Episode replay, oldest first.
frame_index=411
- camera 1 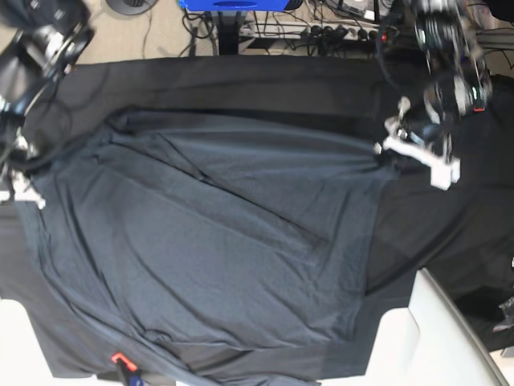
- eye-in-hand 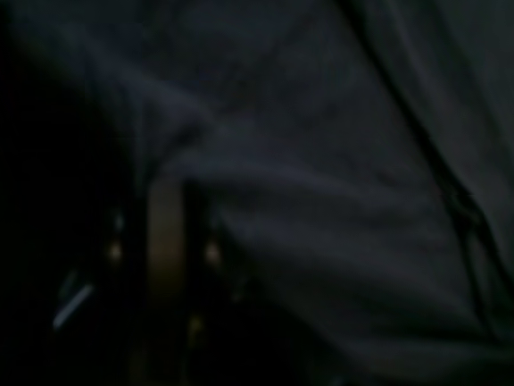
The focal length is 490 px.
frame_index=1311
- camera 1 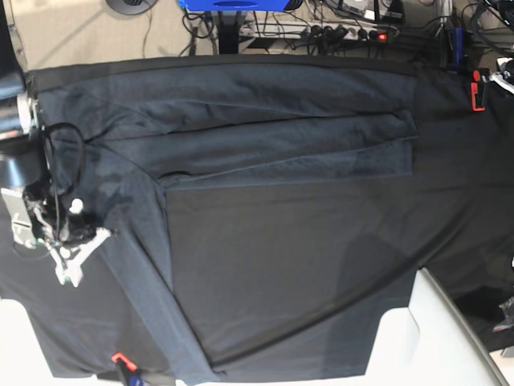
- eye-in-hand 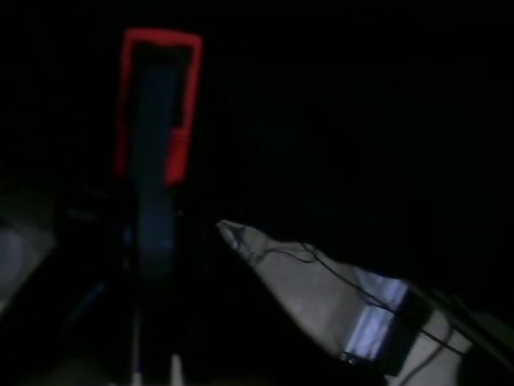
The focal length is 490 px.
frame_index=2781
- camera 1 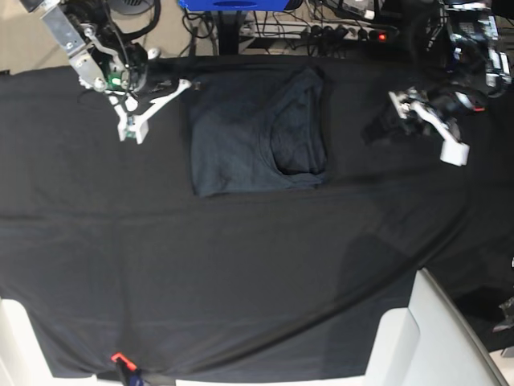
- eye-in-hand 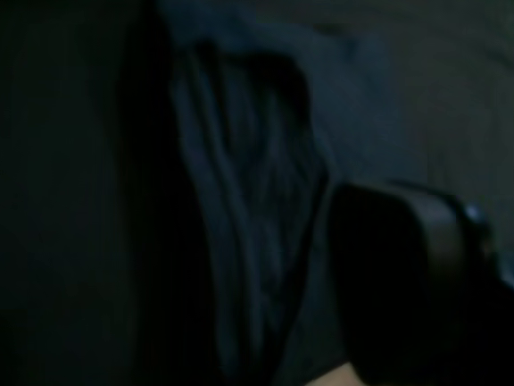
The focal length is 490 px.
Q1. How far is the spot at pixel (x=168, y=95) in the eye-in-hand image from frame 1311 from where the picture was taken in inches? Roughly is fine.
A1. Approx. 6 inches.

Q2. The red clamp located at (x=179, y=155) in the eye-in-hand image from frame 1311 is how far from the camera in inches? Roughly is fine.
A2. Approx. 7 inches.

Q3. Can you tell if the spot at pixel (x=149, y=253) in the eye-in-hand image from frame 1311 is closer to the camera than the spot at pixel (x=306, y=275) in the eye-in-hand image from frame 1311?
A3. Yes.

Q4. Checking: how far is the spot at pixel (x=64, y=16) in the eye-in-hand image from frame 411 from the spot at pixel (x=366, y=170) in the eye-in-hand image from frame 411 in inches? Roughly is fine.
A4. Approx. 8 inches.

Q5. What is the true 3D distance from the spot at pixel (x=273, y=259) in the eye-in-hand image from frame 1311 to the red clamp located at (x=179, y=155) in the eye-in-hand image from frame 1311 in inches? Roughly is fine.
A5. Approx. 33 inches.

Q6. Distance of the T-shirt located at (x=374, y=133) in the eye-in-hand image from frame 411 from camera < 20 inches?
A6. Yes.

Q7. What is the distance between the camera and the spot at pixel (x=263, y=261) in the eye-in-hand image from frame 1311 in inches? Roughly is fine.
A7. Approx. 39 inches.

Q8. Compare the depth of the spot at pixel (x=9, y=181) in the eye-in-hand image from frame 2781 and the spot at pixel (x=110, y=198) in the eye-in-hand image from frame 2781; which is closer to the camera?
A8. The spot at pixel (x=9, y=181) in the eye-in-hand image from frame 2781.

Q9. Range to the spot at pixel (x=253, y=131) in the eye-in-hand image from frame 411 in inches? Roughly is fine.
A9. Approx. 10 inches.

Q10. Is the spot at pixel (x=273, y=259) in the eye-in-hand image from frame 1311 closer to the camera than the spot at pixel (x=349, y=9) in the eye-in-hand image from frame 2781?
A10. No.

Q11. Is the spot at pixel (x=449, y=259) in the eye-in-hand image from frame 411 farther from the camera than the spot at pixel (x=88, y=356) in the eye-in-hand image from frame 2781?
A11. Yes.

